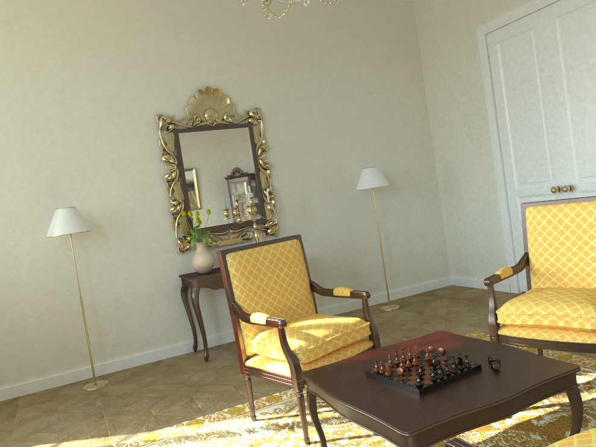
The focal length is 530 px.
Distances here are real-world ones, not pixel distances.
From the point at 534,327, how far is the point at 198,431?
2.09 m

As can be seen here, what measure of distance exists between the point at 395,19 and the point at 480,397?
5.31 meters

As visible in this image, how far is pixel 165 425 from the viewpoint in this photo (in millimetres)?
3503

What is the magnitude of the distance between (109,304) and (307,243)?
2.10m

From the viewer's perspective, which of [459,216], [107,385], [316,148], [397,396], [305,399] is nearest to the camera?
[397,396]

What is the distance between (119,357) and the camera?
4.99 m

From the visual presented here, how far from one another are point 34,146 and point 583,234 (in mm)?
4386

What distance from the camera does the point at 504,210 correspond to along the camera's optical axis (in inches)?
221

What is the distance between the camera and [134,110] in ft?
16.7

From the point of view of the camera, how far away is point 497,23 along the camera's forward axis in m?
5.32

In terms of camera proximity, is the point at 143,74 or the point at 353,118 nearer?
the point at 143,74

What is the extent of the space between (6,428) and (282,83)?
4009mm

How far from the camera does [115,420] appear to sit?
371 cm

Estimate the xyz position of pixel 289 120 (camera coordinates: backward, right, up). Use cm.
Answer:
(-574, -9, 111)

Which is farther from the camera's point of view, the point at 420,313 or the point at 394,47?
the point at 394,47

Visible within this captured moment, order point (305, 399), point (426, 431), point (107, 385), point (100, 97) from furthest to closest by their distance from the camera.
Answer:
point (100, 97) → point (107, 385) → point (305, 399) → point (426, 431)

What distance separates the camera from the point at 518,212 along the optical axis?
5.49 meters

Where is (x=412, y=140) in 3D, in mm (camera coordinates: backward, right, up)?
(-6399, 1380, 997)

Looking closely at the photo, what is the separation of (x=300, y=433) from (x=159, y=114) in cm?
336

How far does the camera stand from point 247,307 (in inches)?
130

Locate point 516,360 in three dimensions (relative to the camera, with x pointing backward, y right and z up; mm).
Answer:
(-2344, 960, -603)

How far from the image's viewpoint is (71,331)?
482 centimetres

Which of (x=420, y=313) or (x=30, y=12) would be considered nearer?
(x=30, y=12)
